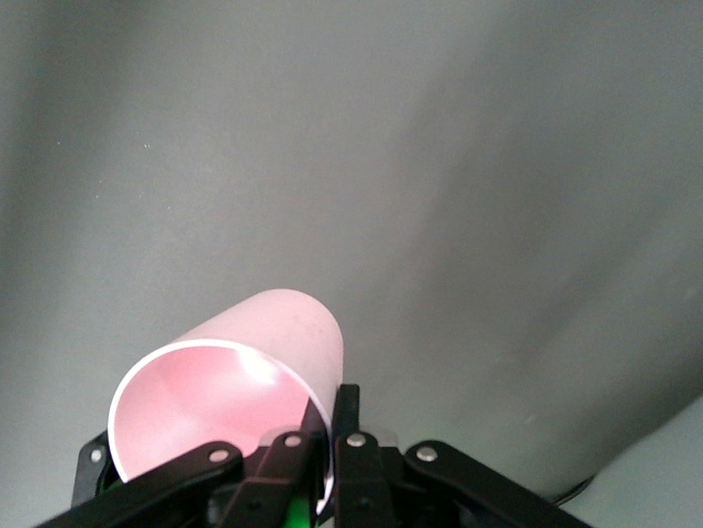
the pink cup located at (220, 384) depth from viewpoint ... 204 mm
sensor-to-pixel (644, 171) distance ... 552 mm
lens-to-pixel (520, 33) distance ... 478 mm
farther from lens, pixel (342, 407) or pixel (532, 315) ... Pixel (532, 315)
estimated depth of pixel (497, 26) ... 475 mm
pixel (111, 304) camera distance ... 626 mm
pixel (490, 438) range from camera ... 769 mm
